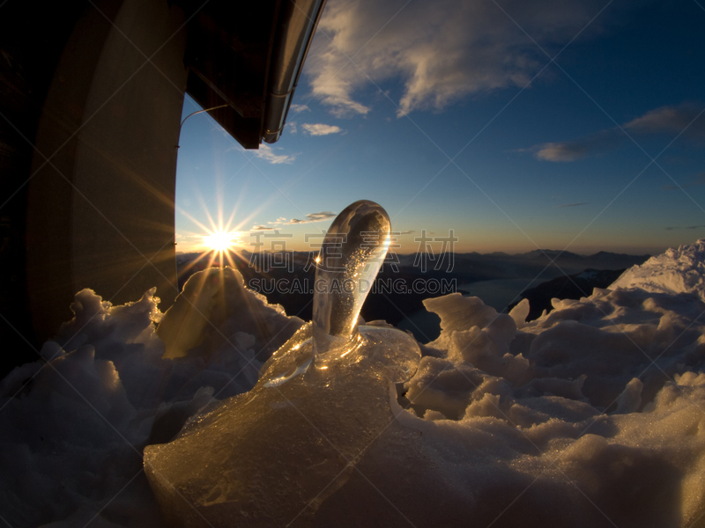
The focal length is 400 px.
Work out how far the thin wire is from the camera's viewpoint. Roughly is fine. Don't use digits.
ninety-one inches
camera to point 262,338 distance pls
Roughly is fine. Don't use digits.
fifty-three inches
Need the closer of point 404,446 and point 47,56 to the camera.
point 404,446
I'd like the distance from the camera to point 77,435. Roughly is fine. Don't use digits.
thirty-two inches
